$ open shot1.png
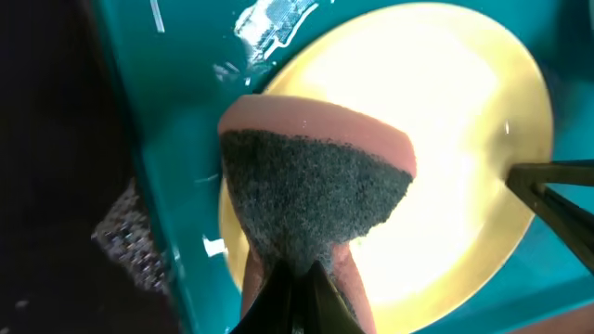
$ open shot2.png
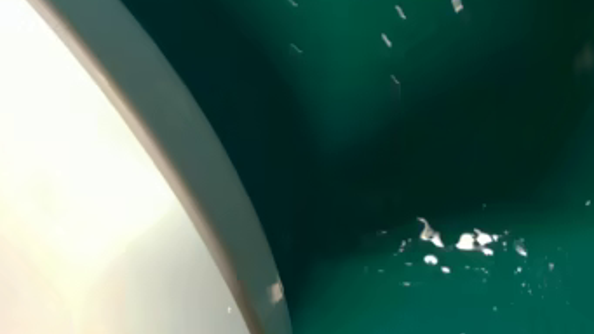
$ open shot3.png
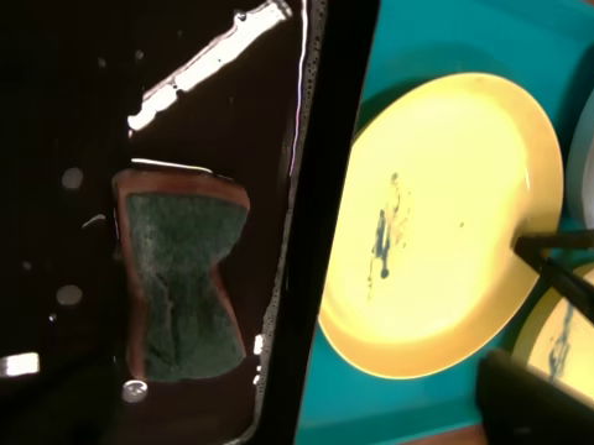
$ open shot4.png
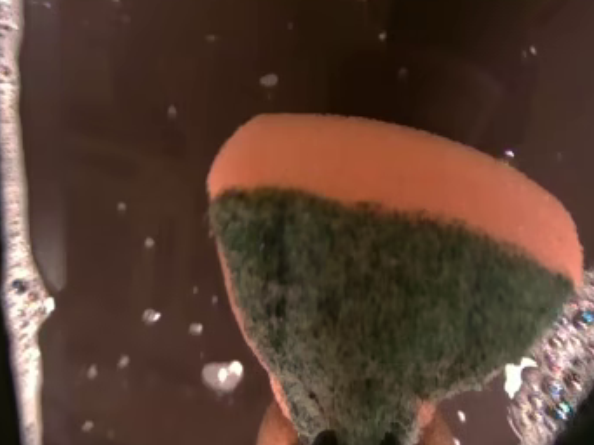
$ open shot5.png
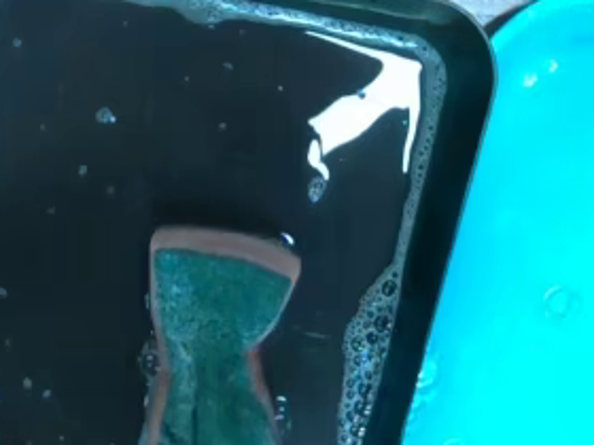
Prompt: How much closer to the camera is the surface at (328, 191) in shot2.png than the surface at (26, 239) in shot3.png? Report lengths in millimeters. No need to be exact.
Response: 55 mm

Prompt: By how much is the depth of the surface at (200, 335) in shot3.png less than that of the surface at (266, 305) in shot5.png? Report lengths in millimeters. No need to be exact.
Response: 60 mm

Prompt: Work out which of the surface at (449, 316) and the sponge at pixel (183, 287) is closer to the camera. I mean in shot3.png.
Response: The sponge at pixel (183, 287)

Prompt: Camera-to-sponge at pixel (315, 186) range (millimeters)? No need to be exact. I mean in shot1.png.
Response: 84 mm

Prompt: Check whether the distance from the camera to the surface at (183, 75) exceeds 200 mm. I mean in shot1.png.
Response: No

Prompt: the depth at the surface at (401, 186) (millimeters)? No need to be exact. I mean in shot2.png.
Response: 102 mm

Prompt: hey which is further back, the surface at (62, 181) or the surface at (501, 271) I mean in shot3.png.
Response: The surface at (501, 271)

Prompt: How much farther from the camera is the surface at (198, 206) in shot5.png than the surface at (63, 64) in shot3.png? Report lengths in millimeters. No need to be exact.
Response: 110 mm

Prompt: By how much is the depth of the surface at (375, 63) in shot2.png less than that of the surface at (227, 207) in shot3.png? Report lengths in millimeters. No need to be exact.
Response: 78 mm

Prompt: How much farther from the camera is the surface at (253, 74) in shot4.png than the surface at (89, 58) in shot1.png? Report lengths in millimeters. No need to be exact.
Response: 29 mm

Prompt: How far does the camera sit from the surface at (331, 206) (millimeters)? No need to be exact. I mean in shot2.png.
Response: 108 mm

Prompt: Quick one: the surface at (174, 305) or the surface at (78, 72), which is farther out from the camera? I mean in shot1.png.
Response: The surface at (174, 305)

